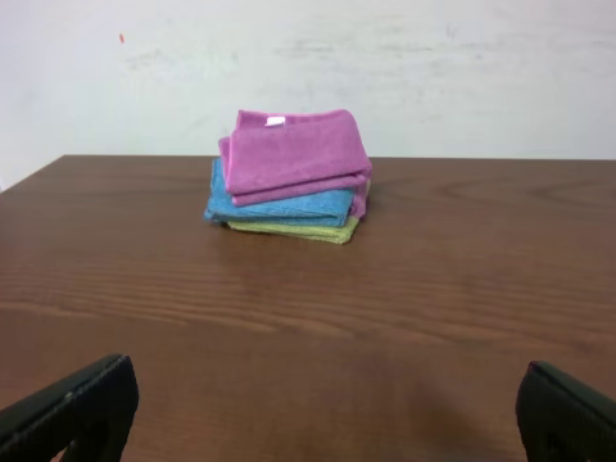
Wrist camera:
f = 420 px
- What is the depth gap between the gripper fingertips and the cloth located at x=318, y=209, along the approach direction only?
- Approx. 0.307 meters
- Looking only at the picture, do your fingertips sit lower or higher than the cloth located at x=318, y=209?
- Lower
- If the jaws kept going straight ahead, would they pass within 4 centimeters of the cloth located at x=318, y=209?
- Nope
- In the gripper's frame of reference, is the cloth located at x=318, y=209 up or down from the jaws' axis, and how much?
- Down by 0.088 meters
